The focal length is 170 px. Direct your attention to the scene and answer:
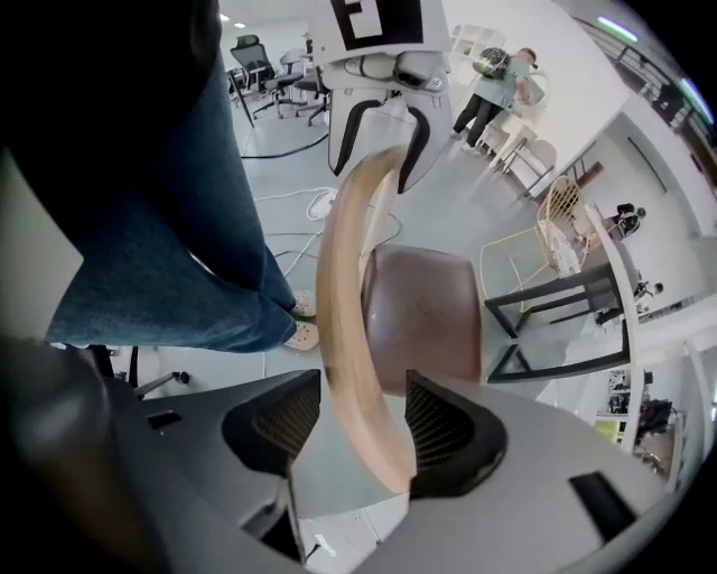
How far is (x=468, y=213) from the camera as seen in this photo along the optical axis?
1.180 meters

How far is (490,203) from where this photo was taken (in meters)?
1.310

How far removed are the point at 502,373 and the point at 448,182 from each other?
61.28 inches

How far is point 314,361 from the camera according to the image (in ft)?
2.226

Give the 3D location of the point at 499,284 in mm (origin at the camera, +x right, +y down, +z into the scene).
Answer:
(967, -28, 983)

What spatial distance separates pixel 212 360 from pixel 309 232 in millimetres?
815

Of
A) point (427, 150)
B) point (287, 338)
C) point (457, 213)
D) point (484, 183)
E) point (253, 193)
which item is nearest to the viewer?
point (427, 150)

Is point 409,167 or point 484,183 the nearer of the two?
point 409,167

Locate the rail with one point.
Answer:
(343, 280)

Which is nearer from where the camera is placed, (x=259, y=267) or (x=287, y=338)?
(x=259, y=267)

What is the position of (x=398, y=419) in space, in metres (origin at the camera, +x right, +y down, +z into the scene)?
(0.172, 0.596, 0.641)

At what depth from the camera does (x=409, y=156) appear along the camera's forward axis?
13.7cm

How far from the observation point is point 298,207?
934 mm

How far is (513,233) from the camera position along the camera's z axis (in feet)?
3.989

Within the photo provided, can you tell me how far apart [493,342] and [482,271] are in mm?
465

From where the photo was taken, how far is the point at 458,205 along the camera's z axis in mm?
1189

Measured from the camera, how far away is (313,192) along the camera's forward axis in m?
0.983

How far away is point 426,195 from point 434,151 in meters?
1.262
